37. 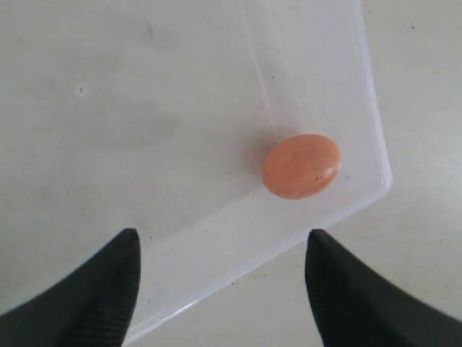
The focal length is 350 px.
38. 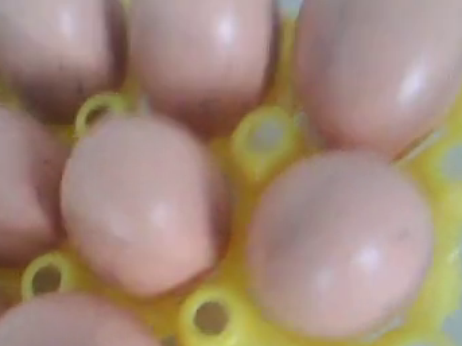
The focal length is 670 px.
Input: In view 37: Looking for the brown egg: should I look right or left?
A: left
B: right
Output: B
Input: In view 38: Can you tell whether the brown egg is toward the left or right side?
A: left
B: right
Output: A
